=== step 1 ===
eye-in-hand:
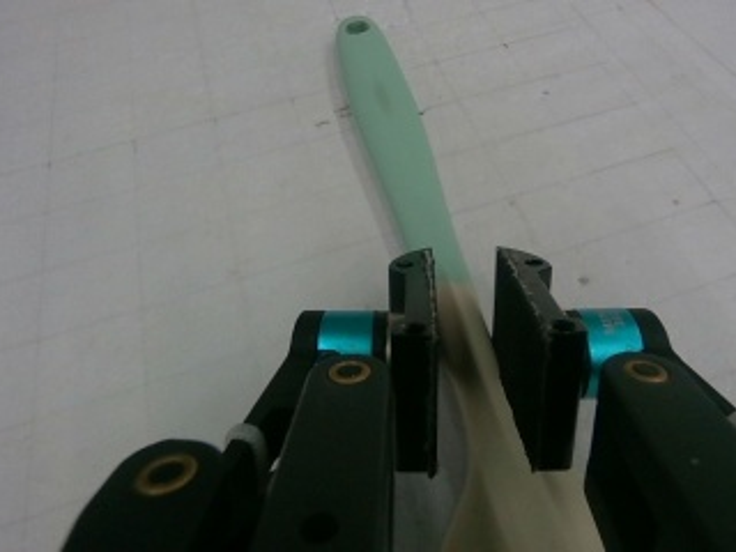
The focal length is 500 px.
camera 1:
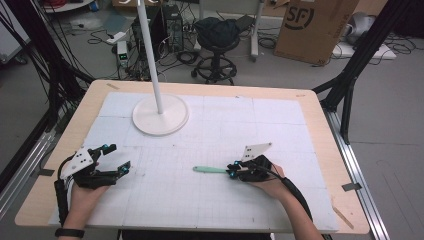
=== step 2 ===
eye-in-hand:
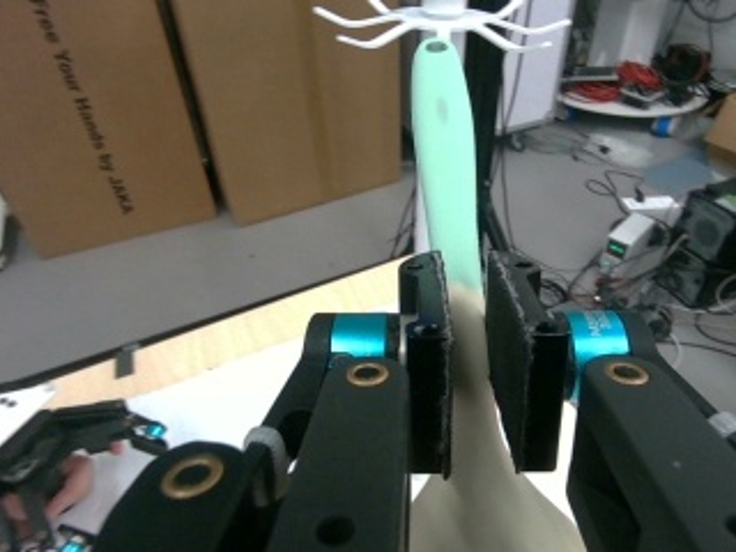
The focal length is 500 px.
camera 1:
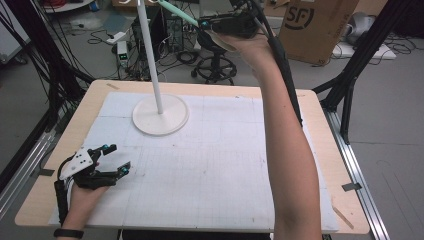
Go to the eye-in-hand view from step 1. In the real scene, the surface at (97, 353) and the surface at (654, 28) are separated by 19.0 centimetres, point to point.
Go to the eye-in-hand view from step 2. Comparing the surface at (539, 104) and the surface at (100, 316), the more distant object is the surface at (539, 104).
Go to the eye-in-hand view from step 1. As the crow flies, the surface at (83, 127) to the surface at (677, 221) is 17.5 centimetres.
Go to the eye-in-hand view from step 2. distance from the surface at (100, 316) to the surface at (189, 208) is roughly 54.0 centimetres
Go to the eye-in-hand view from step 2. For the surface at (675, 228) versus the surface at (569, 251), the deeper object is the surface at (569, 251).
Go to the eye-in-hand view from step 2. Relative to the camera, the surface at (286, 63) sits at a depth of 176.8 centimetres.
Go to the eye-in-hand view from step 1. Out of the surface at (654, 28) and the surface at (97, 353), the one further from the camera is the surface at (654, 28).
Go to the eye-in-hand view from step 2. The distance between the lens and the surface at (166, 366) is 63.2 centimetres.
